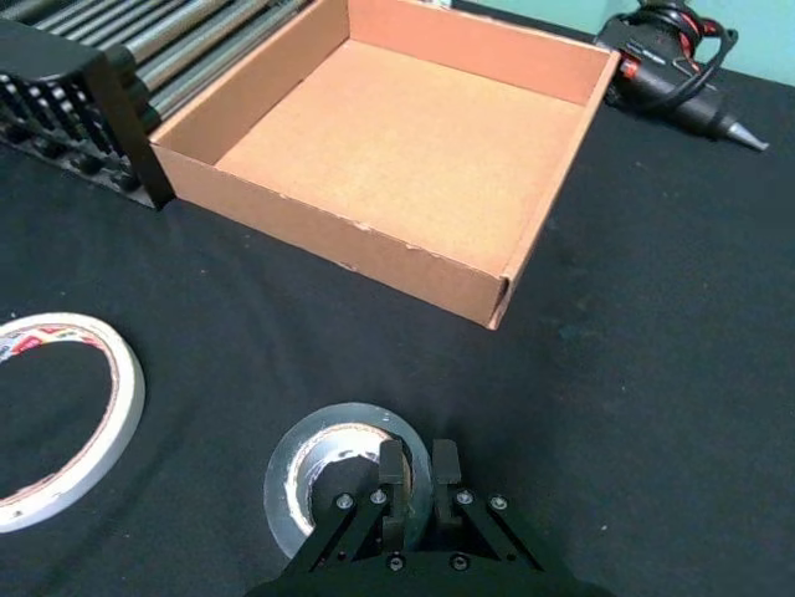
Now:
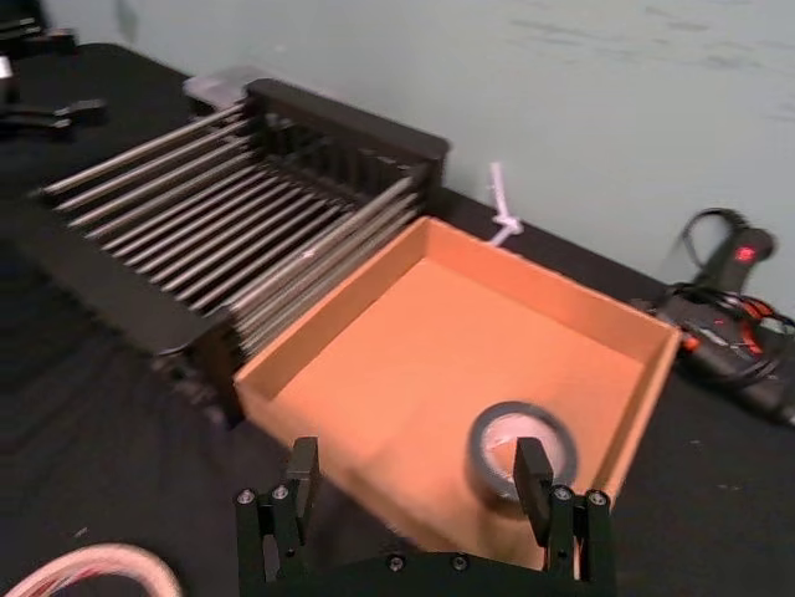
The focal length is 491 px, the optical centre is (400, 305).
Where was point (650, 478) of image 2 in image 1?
[595, 195]
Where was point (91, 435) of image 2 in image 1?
[6, 234]
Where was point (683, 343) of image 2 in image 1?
[622, 70]
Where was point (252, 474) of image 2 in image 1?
[190, 242]
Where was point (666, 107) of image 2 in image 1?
out of view
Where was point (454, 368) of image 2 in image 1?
[391, 129]
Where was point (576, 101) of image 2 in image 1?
out of view
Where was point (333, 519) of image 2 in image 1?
[280, 266]
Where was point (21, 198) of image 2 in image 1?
out of view
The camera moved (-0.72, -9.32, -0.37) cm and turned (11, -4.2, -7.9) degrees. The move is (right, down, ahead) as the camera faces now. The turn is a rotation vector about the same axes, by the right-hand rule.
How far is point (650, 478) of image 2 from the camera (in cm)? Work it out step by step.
In image 1: (595, 195)
Lens distortion: small
With the camera's turn undone = (595, 195) rotated by (-11, 4.2, 7.9) degrees = (641, 319)
Shift in y = 319 − 478 = -159 px
Pixels from centre = 319 − 305 = 14 px
Depth = (focal length × move down − pixels from centre × move ahead) / shift = (491 × (-9.32) − 14 × (-0.37)) / (-159) = (-4576.12 − (-5.18)) / (-159) = -4570.94 / (-159) = 28.7 cm
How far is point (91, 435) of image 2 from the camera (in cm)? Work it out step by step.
In image 1: (6, 234)
Lens distortion: small
With the camera's turn undone = (6, 234) rotated by (-11, 4.2, 7.9) degrees = (74, 282)
Shift in y = 282 − 435 = -153 px
Pixels from centre = 282 − 305 = -23 px
Depth = (focal length × move down − pixels from centre × move ahead) / shift = (491 × (-9.32) − (-23) × (-0.37)) / (-153) = (-4576.12 − 8.51) / (-153) = -4584.63 / (-153) = 30.0 cm
